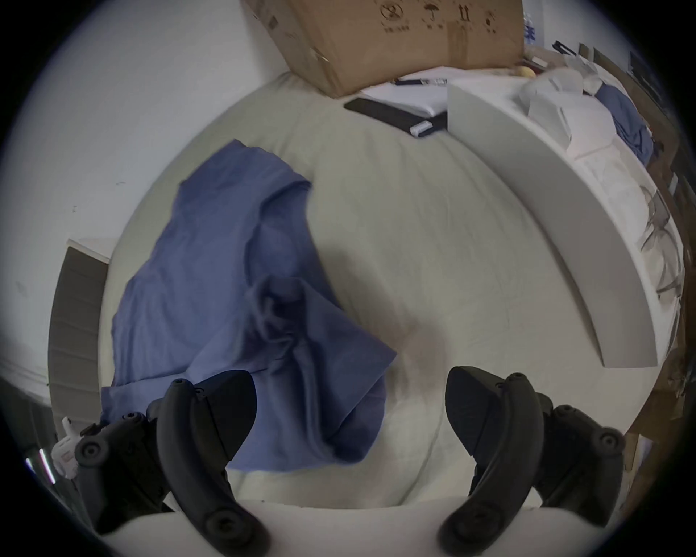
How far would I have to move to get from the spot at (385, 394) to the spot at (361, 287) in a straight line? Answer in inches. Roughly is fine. 3 inches
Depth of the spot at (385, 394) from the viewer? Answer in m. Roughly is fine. 0.12 metres
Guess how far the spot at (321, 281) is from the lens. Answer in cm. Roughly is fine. 16 centimetres
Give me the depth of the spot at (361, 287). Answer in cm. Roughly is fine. 15 centimetres
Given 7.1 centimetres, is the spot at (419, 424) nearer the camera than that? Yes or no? no
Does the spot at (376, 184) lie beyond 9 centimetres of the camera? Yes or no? yes
